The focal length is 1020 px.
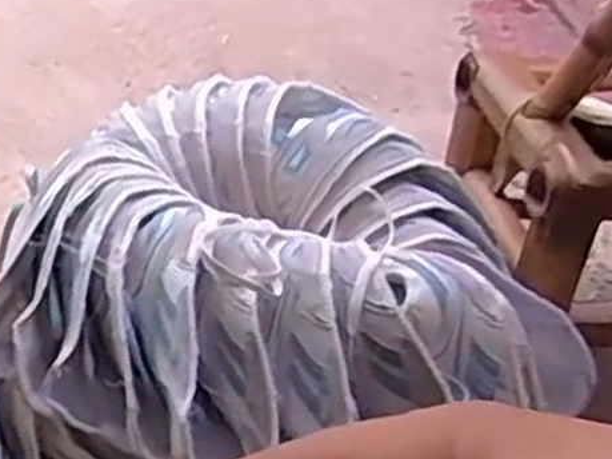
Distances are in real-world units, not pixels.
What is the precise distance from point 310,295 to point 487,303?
142mm

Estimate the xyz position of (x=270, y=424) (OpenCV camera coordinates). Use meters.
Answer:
(-0.026, 0.141, 0.725)

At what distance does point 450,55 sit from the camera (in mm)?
1730

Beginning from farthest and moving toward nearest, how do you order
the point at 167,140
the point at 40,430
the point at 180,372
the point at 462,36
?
1. the point at 462,36
2. the point at 167,140
3. the point at 40,430
4. the point at 180,372

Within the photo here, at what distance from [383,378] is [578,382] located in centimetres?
22.0

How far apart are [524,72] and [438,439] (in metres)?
0.753

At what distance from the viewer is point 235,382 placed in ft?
2.398

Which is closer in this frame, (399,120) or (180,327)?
(180,327)

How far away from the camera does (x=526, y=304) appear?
33.71 inches

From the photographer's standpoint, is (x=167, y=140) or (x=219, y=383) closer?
(x=219, y=383)

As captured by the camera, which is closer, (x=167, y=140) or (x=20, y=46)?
(x=167, y=140)

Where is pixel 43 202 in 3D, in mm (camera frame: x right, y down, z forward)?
(-212, -22, 816)

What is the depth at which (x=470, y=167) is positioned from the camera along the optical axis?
1.173 metres

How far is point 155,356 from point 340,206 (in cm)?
25.1

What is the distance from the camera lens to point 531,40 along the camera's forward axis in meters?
1.820

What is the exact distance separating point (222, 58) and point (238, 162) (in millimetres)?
765

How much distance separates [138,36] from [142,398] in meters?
1.022

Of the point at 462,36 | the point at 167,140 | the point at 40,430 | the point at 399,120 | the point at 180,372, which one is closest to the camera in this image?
the point at 180,372

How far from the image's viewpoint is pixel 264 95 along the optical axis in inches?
37.73

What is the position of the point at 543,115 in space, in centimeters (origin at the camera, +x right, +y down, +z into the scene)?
(21.7, -10.4, 95.3)

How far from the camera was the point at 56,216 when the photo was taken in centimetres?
80.1

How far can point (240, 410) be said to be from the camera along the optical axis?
0.734 meters

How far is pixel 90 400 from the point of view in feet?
2.498
